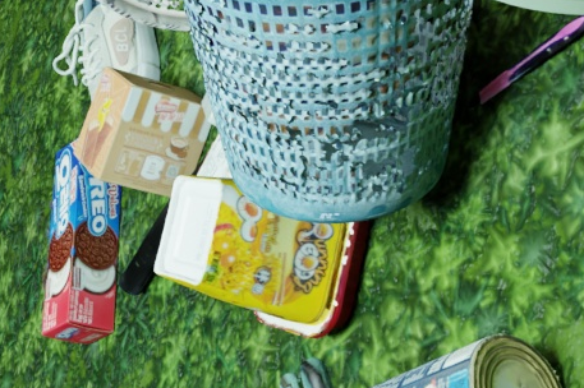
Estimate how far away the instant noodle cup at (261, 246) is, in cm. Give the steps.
Opposite edges: (163, 224), (357, 286)
True size across the view ~ 15.0 cm
Apparent size = sqrt((357 - 163)**2 + (286 - 224)**2) = 204 px
Focal length ~ 1170 px
Depth = focal length * true size / apparent size = 1170 * 15.0 / 204 = 86.0 cm
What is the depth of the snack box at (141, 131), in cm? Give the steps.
Opposite edges: (86, 116), (201, 154)
True size across the view ~ 11.5 cm
Apparent size = sqrt((201 - 86)**2 + (154 - 116)**2) = 121 px
Depth = focal length * true size / apparent size = 1170 * 11.5 / 121 = 111.2 cm
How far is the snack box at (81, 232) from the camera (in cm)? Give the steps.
Opposite edges: (72, 146), (60, 340)
True size across the view ~ 20.2 cm
Apparent size = sqrt((72 - 60)**2 + (340 - 146)**2) = 194 px
Depth = focal length * true size / apparent size = 1170 * 20.2 / 194 = 121.8 cm
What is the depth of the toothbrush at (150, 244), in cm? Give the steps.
Opposite edges: (223, 153), (123, 291)
True size across the view ~ 15.8 cm
Apparent size = sqrt((223 - 123)**2 + (291 - 153)**2) = 170 px
Depth = focal length * true size / apparent size = 1170 * 15.8 / 170 = 108.7 cm
